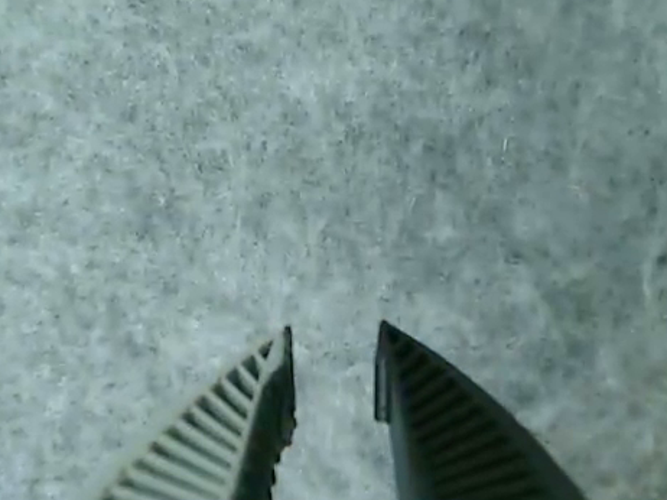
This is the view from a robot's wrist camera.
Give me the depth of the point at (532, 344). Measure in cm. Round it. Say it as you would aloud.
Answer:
fifteen centimetres
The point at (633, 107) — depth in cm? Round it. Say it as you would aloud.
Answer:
fourteen centimetres
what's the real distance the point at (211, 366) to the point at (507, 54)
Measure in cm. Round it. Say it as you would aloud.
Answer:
ten centimetres
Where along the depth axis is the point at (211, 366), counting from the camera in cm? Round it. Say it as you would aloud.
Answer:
fifteen centimetres
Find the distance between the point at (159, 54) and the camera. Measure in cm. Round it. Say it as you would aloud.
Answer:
fourteen centimetres
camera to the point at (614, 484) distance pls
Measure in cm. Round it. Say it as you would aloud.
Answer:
sixteen centimetres
